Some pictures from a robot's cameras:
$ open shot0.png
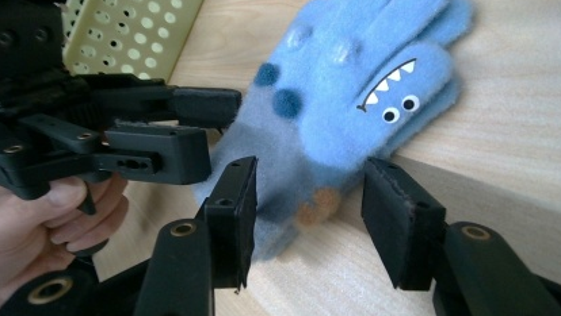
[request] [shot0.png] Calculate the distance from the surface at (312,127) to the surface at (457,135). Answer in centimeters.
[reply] 5 cm
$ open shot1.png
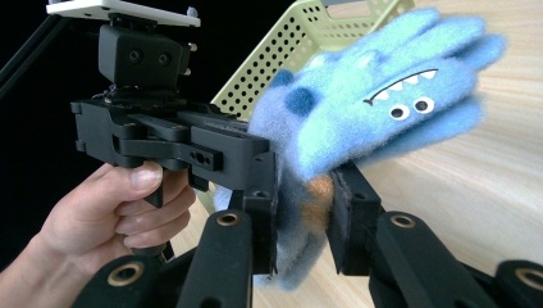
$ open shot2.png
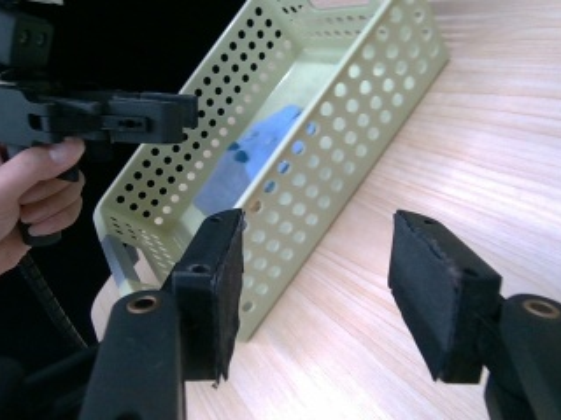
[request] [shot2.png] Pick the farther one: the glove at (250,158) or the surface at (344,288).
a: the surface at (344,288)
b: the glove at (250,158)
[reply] b
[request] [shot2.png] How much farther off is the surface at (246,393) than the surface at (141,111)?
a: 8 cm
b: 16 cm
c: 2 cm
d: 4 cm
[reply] d
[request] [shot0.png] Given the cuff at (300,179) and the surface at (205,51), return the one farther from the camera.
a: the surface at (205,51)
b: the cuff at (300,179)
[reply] a
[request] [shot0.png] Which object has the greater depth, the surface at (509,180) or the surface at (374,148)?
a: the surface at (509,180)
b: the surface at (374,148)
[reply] b
